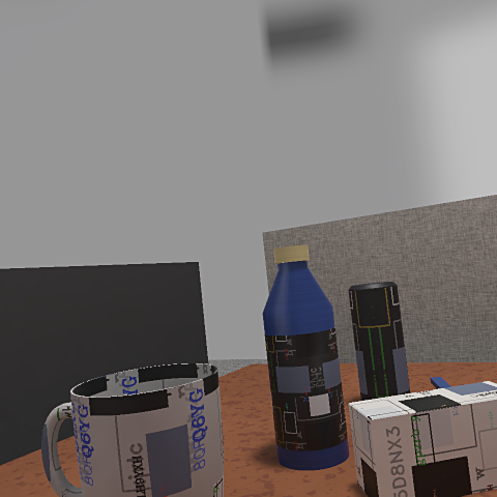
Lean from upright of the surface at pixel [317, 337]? 0°
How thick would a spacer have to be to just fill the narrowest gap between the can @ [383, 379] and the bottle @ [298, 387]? 91 mm
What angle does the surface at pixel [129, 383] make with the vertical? 0°
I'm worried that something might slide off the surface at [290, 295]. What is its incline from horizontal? 64°
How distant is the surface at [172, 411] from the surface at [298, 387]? 127 mm
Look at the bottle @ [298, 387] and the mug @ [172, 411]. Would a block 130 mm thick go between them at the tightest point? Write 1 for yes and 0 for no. 0
